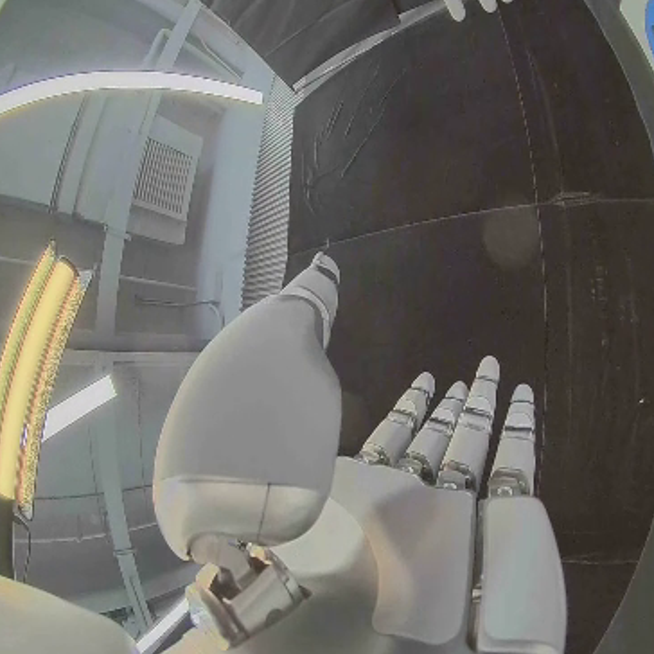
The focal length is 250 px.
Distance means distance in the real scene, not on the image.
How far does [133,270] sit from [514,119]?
231.1 centimetres

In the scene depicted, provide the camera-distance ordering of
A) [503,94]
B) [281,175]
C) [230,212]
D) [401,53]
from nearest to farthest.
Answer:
1. [503,94]
2. [401,53]
3. [281,175]
4. [230,212]

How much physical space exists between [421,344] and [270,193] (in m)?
1.194

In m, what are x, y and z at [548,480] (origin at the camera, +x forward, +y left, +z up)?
(0.391, -0.529, -0.305)

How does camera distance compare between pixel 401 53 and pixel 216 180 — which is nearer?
pixel 401 53

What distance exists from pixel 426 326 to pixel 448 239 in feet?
0.714

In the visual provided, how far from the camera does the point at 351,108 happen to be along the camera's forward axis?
94.5 centimetres

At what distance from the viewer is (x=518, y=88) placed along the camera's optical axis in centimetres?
45.2

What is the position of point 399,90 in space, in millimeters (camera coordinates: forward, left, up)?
(765, -274, 751)

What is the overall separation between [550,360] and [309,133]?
1315mm

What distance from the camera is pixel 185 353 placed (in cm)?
177.3

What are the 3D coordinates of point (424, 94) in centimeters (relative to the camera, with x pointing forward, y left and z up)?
(68.9, -34.4, 68.2)

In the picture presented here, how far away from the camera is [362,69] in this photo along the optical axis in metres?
0.908

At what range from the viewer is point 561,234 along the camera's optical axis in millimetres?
418

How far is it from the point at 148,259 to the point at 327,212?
5.099 ft

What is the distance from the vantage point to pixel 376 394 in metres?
0.790

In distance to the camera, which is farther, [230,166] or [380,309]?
[230,166]

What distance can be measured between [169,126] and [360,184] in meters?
1.866

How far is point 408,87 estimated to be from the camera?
73.6cm

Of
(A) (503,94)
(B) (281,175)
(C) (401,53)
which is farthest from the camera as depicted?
(B) (281,175)

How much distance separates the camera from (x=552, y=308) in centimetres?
44.0

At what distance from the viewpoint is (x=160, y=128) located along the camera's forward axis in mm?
1529

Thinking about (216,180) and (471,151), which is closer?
(471,151)
